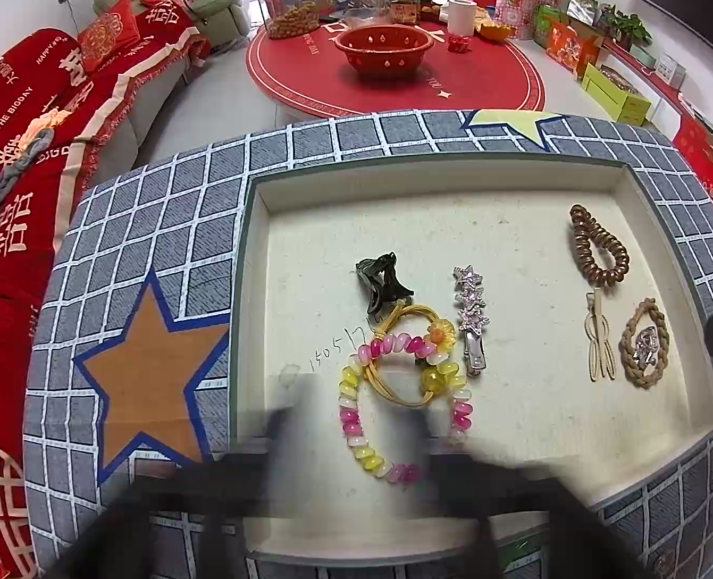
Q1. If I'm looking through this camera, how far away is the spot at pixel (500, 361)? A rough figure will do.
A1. 16 cm

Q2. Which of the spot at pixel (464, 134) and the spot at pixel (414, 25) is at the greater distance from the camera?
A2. the spot at pixel (414, 25)

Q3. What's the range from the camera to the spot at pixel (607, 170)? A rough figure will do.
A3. 19 cm

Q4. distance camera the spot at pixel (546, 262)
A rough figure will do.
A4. 18 cm

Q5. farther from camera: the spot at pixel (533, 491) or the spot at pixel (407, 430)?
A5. the spot at pixel (407, 430)

